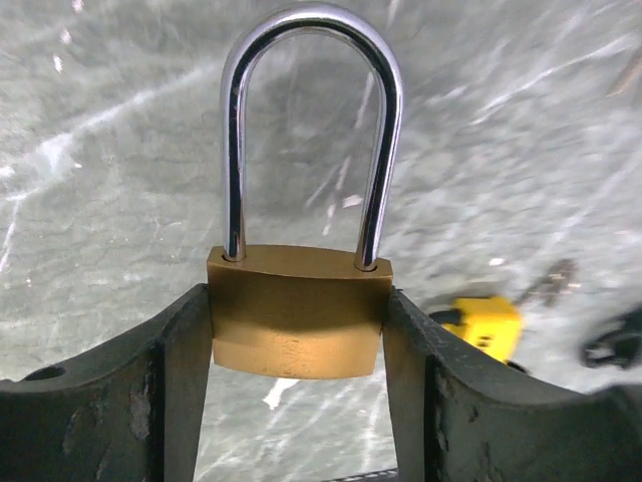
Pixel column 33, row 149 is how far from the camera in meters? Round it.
0.15 m.
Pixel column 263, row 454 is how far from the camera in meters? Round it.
0.30 m.
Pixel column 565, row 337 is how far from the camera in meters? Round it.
0.34 m.
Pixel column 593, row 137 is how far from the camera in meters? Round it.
0.23 m.
